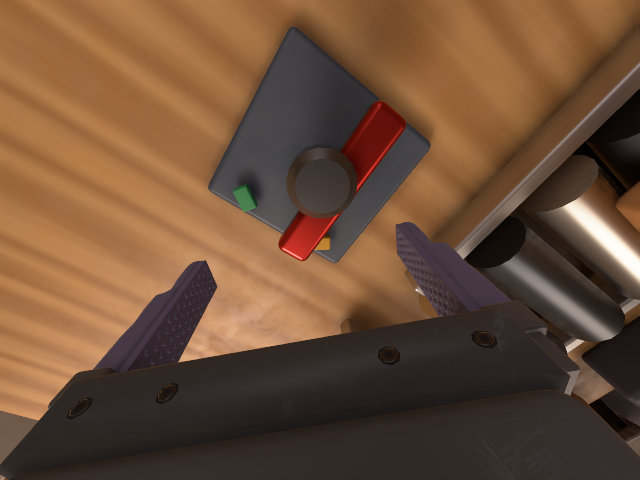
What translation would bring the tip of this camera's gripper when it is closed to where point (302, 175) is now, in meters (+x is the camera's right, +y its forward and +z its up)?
(-0.001, 0.010, 0.051)

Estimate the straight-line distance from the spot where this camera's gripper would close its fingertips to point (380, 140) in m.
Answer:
0.09

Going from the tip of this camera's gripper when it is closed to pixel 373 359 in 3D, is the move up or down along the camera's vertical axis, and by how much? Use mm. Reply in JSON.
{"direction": "down", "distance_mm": 16}

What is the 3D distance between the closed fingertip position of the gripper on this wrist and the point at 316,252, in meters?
0.12

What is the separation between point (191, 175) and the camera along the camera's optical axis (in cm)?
24.0

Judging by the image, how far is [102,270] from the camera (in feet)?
0.91

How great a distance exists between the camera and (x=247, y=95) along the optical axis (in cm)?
21.5

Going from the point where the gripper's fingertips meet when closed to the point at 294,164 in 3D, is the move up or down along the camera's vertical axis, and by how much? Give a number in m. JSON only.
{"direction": "up", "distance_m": 0.058}

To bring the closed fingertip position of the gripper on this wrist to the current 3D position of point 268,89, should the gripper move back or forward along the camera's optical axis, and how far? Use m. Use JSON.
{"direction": "forward", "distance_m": 0.049}

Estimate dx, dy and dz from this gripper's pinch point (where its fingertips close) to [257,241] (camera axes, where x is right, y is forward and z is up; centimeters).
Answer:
(-5.7, 12.1, 0.8)

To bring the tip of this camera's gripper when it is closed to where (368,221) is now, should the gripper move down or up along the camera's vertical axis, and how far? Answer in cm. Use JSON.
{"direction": "up", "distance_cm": 2.8}

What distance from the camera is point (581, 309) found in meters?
0.26

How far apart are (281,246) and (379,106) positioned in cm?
12.0

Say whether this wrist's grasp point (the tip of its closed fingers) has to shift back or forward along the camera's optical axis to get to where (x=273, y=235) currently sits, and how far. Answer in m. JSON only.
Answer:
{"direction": "forward", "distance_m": 0.119}

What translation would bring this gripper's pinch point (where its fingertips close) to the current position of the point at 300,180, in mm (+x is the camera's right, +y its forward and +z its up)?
(-2, 12, 48)

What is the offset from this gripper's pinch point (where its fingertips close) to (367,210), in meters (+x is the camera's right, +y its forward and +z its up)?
(0.056, 0.097, 0.039)

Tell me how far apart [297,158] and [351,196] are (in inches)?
1.71

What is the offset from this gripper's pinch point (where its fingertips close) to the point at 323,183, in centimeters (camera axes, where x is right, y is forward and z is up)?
(1.2, 1.3, 4.6)

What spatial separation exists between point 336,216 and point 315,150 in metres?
0.05

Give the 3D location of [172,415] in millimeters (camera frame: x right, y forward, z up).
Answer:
(-30, 53, -36)
